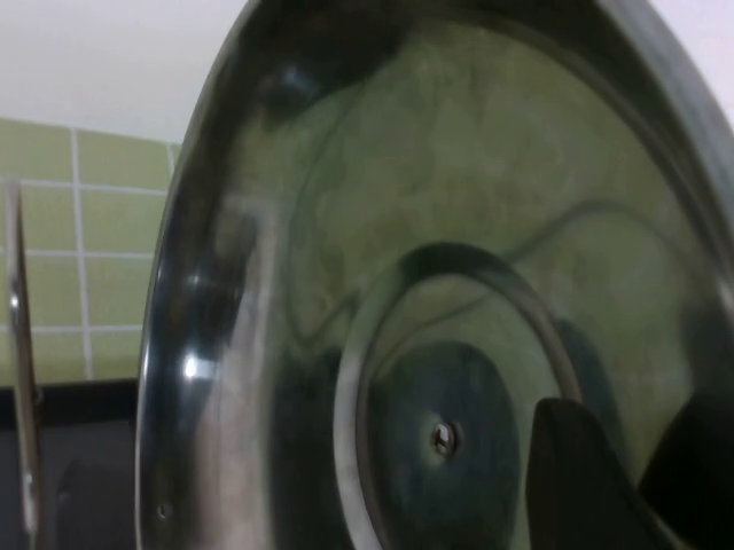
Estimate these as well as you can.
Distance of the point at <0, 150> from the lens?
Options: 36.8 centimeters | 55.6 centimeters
36.8 centimeters
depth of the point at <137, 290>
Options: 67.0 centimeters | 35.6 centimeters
35.6 centimeters
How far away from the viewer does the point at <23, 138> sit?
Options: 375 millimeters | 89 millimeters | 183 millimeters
375 millimeters
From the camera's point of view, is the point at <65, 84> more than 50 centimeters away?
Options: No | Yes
No
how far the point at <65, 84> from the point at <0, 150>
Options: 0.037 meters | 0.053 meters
0.053 meters
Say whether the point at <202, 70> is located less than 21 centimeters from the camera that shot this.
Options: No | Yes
No
